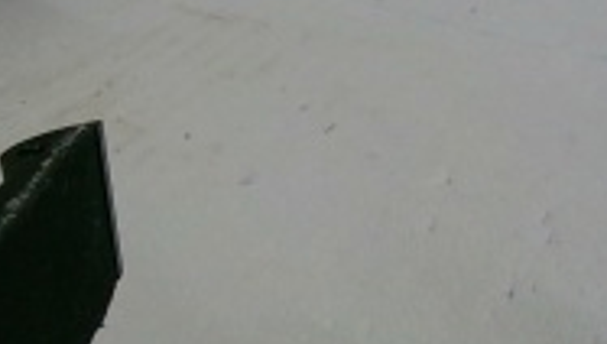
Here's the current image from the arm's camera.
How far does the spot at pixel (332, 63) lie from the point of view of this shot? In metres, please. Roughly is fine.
0.25 metres
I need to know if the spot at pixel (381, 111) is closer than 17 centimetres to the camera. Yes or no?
no
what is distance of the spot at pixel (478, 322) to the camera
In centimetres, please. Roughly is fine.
15 centimetres
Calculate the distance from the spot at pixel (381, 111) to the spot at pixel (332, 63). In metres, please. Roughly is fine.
0.04 metres
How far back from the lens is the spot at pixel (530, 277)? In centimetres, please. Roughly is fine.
16 centimetres
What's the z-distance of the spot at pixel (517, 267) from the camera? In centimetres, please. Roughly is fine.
16 centimetres
